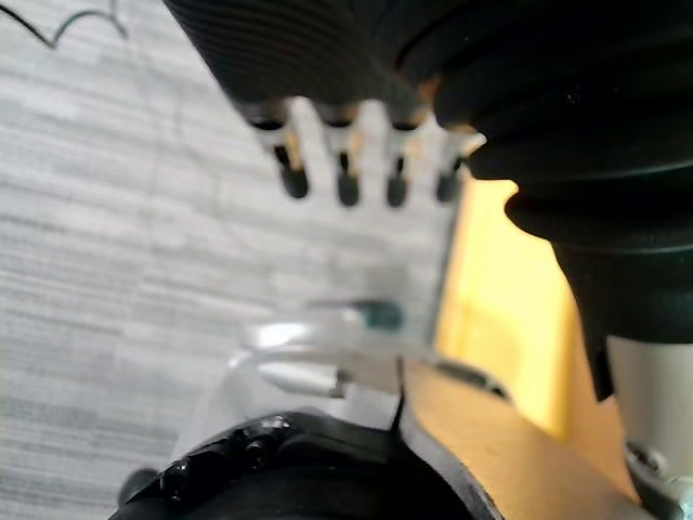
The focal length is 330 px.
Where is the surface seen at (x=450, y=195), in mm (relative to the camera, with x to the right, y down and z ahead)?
(42, -34, 144)

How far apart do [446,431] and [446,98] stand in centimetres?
7.6

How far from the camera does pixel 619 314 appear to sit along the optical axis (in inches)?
2.39

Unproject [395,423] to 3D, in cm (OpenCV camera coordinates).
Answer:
(1.1, 4.1, 8.9)

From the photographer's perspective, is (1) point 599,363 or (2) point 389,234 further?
(2) point 389,234

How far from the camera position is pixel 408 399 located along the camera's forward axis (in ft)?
0.302

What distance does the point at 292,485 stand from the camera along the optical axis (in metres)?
0.073

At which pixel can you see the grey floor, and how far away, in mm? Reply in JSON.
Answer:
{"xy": [119, 238], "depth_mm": 512}

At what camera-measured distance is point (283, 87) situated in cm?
8.8

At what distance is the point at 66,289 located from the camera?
1.612 feet

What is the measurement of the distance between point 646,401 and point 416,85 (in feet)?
0.262

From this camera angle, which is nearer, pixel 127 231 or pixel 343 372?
pixel 343 372

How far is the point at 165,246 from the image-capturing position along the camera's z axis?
20.56 inches

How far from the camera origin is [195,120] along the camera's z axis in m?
0.549

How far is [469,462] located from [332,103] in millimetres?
98

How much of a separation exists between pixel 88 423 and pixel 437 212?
2.153 feet

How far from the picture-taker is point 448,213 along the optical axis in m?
0.613

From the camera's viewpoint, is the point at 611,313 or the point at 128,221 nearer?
the point at 611,313
